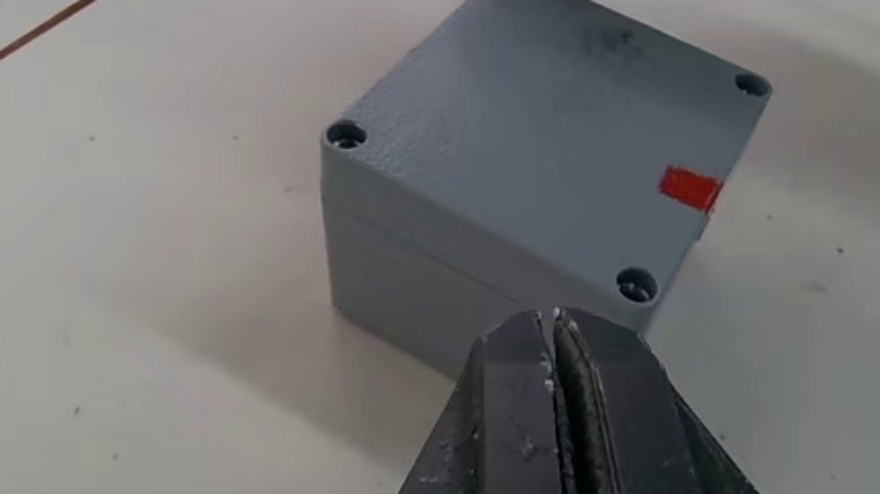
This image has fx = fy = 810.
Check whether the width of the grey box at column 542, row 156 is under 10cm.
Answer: Yes
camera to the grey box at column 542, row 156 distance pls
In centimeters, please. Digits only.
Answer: 15.7
